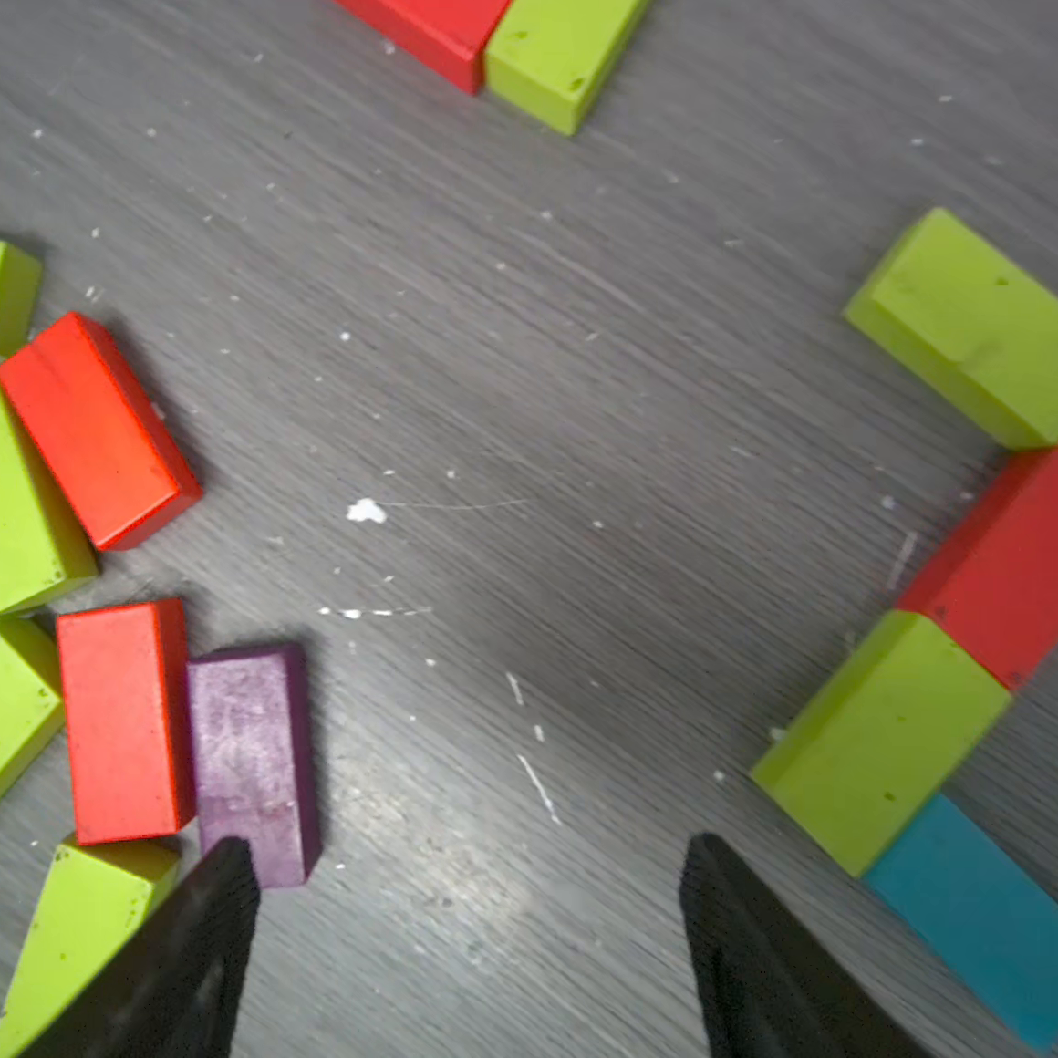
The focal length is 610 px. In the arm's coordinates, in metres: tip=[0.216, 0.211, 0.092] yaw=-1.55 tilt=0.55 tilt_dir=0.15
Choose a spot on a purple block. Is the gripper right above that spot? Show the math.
Purple block: pixel (253, 750)
Where the gripper would land: (504, 733)
Offset right in the image ≈ -0.066 m
Offset up in the image ≈ -0.003 m
Image right, in the arm's axes = (cos(yaw), sin(yaw)) = (cos(-1.55), sin(-1.55)) = (0.021, -1.000)
Image up, in the arm's axes = (-sin(yaw), cos(yaw)) = (1.000, 0.021)
Move = offset right × image right + offset up × image up = -0.066 × (0.021, -1.000) + (-0.003) × (1.000, 0.021) = (-0.004, 0.066) m
New position = tip + move = (0.216, 0.211) + (-0.004, 0.066) = (0.212, 0.277) m
Length of the move = √((-0.004)² + 0.066²) = 0.066 m
Lined up (within 0.02 m)? 0.066 ≥ 0.02, so no
